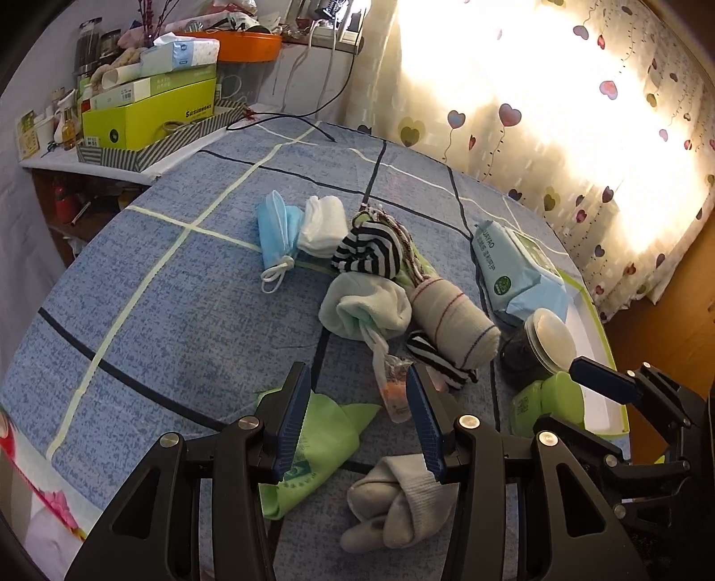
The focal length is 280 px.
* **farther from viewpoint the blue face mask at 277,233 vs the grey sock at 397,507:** The blue face mask.
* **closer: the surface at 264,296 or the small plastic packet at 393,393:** The small plastic packet at 393,393.
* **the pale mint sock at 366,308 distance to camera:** 17 cm.
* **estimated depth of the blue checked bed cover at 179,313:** 18 cm.
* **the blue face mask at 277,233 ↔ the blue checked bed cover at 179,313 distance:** 11 cm.
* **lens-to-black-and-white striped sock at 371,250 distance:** 21 cm.
